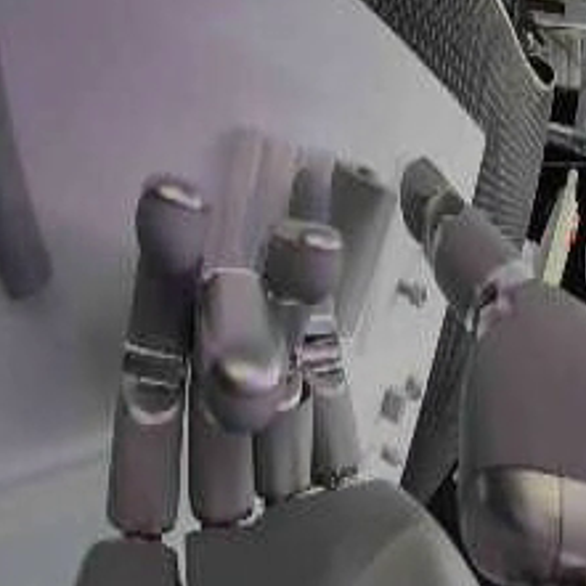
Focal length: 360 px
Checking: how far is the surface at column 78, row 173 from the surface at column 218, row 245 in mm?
My estimate is 56 mm.
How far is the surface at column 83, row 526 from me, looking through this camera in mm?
It's about 125 mm away.
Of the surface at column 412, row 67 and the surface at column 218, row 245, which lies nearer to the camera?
The surface at column 218, row 245 is in front.
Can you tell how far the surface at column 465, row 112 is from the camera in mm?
I'd say 255 mm.
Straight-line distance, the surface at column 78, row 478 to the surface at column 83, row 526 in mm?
About 21 mm.
